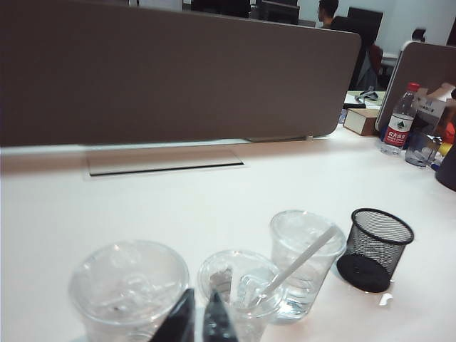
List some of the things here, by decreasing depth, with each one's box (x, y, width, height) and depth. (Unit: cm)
- black office chair: [331, 16, 45, 74], 239.7 cm
- cardboard box: [343, 108, 36, 28], 121.8 cm
- plastic water bottle: [380, 83, 40, 72], 102.9 cm
- clear glass cup: [405, 131, 37, 36], 101.6 cm
- black mesh pen holder: [337, 208, 77, 84], 46.5 cm
- clear glass cup: [270, 210, 76, 113], 40.5 cm
- clear plastic cup: [198, 250, 87, 92], 34.6 cm
- white straw: [251, 226, 86, 79], 29.2 cm
- clear plastic cup: [68, 241, 121, 101], 26.1 cm

